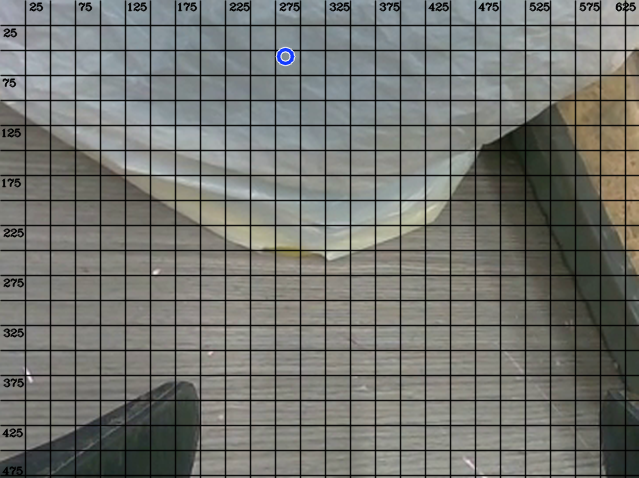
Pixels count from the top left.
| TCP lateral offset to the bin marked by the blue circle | left 3.0 centimetres |
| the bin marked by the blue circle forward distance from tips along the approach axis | 8.8 centimetres |
